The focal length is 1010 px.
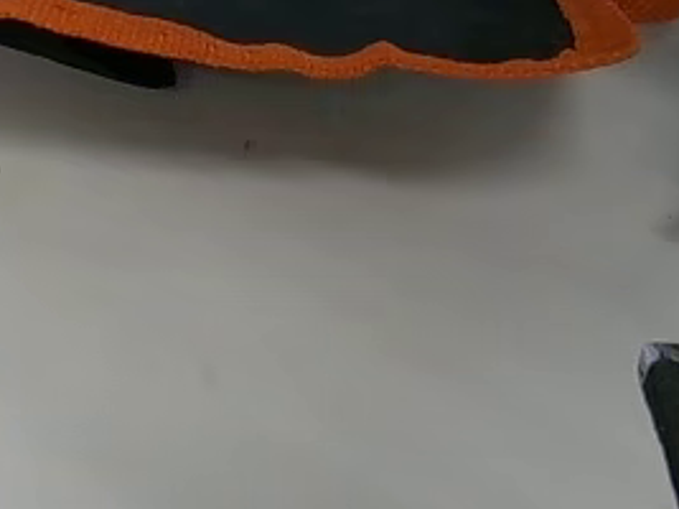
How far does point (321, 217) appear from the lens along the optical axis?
0.610ft

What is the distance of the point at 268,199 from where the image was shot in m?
0.186

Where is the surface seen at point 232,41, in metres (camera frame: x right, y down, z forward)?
(-0.019, -0.037, 0.175)

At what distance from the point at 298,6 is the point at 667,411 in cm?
11.1

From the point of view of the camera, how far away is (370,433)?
16.2 cm

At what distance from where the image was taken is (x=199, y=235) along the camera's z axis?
0.180 meters

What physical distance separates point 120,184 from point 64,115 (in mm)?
20

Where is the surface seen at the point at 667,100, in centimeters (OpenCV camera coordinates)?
(6.7, -3.1, 21.4)

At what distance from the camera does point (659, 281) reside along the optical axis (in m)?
0.189

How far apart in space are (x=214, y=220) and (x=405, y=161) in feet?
0.130

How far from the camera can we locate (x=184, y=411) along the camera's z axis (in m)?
0.160

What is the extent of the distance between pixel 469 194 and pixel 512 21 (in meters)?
0.034

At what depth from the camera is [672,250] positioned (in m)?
0.193

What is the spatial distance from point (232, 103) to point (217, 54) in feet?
0.082

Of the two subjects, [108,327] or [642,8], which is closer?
[108,327]

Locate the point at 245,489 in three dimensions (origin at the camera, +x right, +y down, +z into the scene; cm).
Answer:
(-1.5, 3.6, 15.4)

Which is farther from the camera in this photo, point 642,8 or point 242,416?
point 642,8

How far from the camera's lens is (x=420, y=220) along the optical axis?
0.190 metres

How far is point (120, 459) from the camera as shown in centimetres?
15.4
